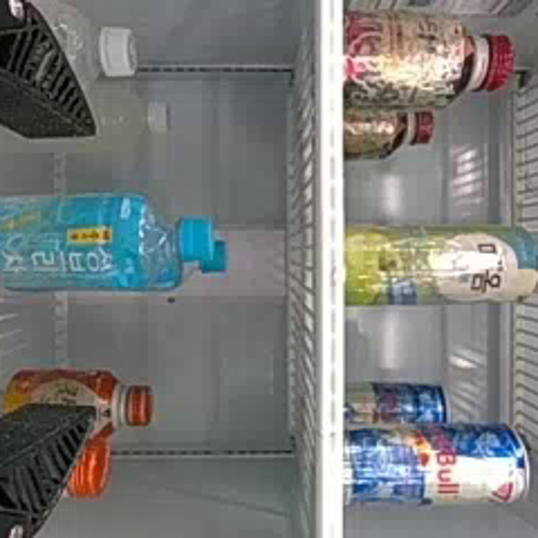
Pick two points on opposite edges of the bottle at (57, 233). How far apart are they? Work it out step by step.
Real span ≈ 6.1 cm
Endpoints: (57, 198), (57, 288)
Span in pixels = 288 − 198 = 90 px
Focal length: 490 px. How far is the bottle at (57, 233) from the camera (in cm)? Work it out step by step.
Depth = focal length × real span / span in pixels = 490 × 6.1 / 90 = 33.2 cm
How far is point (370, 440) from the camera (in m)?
0.330
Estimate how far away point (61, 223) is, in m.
0.317
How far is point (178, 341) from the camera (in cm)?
61.6
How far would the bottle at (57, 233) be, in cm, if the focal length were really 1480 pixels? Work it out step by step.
Depth = focal length × real span / span in pixels = 1480 × 6.1 / 90 = 100.3 cm
